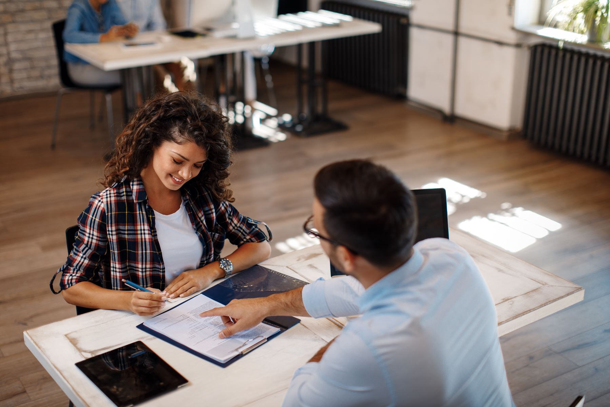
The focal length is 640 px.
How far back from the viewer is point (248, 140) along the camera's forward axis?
16.4ft

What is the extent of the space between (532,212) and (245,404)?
2906 millimetres

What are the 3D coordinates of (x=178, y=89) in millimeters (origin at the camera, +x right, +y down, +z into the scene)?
(-1063, -963, 5414)

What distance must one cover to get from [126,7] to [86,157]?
1170mm

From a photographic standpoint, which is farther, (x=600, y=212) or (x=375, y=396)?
(x=600, y=212)

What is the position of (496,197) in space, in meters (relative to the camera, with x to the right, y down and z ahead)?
(1.21, -0.04, 4.05)

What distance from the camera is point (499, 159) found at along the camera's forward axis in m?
4.65

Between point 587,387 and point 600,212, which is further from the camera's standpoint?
point 600,212

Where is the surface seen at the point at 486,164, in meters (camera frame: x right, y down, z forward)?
(1.29, -0.28, 4.57)

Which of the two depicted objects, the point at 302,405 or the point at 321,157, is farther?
the point at 321,157

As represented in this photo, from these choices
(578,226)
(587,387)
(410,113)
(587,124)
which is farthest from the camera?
(410,113)

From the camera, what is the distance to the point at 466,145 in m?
4.95

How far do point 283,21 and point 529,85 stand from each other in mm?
1950

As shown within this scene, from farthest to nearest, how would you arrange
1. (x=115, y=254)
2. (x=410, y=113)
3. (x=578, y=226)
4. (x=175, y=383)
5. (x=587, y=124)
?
(x=410, y=113) > (x=587, y=124) > (x=578, y=226) > (x=115, y=254) > (x=175, y=383)

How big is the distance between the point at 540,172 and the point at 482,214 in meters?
0.86

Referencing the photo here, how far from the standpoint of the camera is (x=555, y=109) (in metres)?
4.68

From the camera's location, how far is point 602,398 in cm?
231

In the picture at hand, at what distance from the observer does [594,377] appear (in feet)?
7.96

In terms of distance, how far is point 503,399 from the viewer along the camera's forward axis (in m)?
1.29

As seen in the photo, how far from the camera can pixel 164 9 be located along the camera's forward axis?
7.12m

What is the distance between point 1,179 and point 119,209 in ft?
10.2

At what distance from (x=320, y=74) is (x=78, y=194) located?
349cm

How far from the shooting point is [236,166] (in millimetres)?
4602
